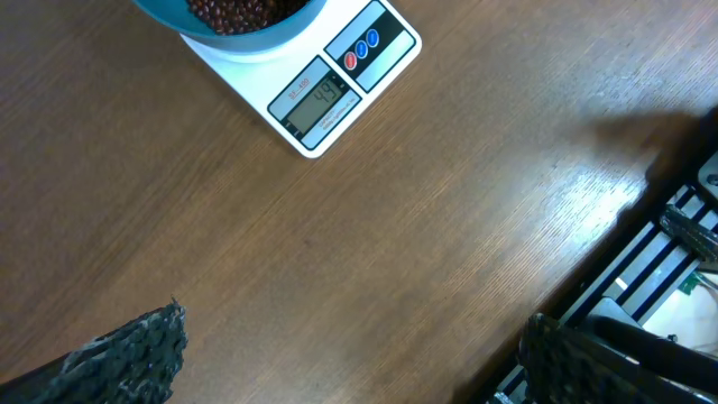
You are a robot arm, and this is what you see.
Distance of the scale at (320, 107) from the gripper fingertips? about 26.3 centimetres
